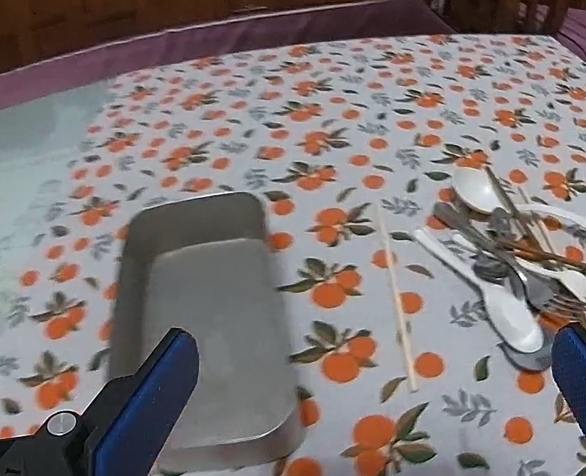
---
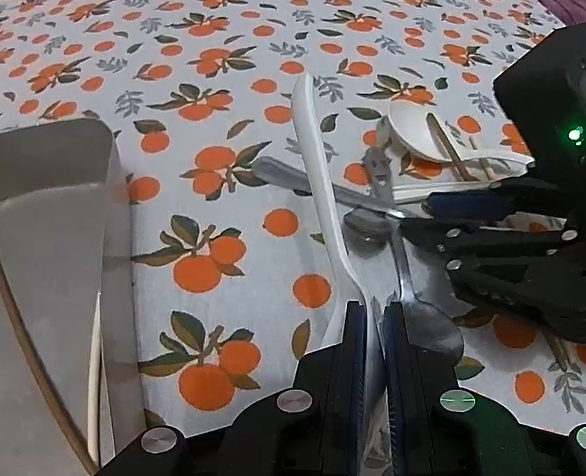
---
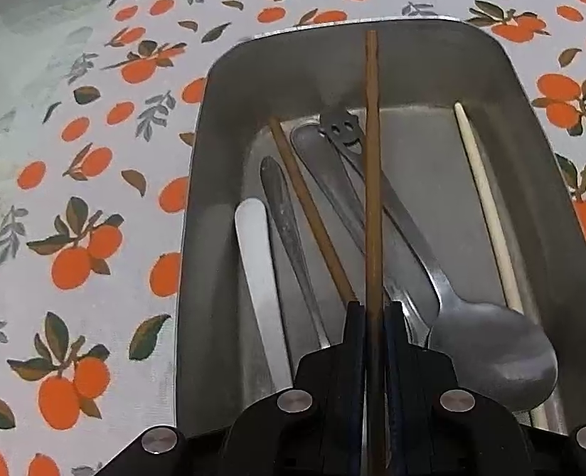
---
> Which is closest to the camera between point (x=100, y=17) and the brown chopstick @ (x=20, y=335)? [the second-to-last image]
From the camera's viewpoint, the closer of point (x=100, y=17) and the brown chopstick @ (x=20, y=335) is the brown chopstick @ (x=20, y=335).
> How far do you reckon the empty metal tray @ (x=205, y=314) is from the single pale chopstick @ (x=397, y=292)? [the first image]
A straight line from the empty metal tray @ (x=205, y=314) to the single pale chopstick @ (x=397, y=292) would be 0.156 metres long.
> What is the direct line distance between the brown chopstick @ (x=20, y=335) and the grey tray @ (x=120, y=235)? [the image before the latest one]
Going straight from the brown chopstick @ (x=20, y=335) to the grey tray @ (x=120, y=235) covers 0.084 metres.
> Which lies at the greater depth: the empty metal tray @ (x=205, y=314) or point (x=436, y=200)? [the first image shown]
Between the empty metal tray @ (x=205, y=314) and point (x=436, y=200), the object deeper in the scene is point (x=436, y=200).
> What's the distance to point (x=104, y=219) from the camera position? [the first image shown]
The z-distance from the camera to point (x=104, y=219) is 0.449 metres.
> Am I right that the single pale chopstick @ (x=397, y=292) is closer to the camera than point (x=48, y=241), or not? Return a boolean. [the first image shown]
true
